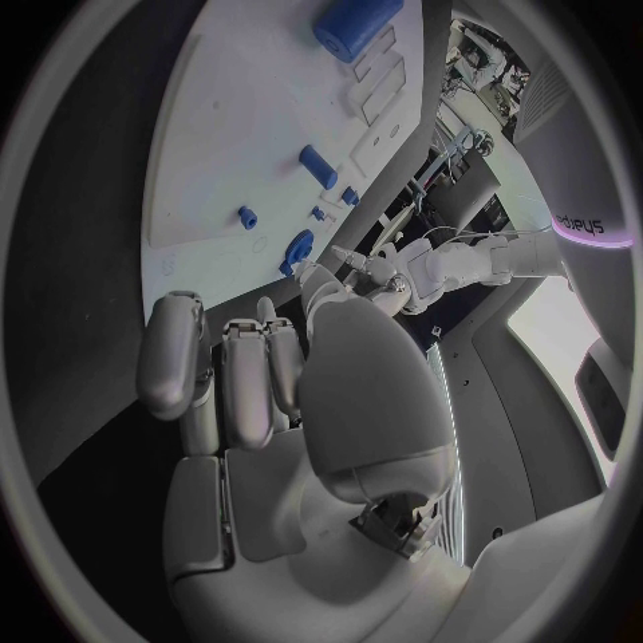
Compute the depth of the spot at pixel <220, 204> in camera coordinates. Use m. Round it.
0.11 m
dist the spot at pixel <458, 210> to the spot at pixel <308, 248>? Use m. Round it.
1.49 m
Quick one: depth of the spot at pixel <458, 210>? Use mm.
1070 mm
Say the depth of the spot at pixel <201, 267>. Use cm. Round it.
16 cm
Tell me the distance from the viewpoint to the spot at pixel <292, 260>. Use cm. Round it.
31 cm
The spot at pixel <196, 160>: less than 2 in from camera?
no
